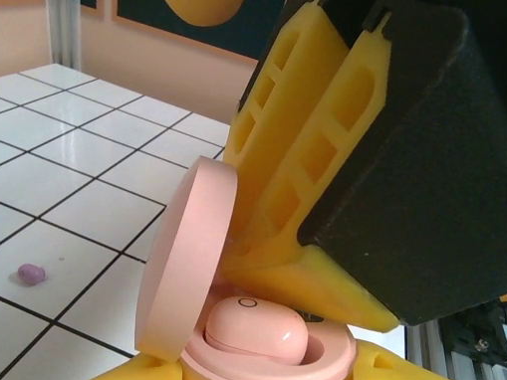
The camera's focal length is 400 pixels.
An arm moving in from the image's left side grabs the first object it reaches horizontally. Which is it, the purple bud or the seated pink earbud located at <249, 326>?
the purple bud
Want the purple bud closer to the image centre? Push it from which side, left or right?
left
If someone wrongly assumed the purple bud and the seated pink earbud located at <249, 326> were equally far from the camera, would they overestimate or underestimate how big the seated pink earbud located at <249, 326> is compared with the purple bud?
overestimate
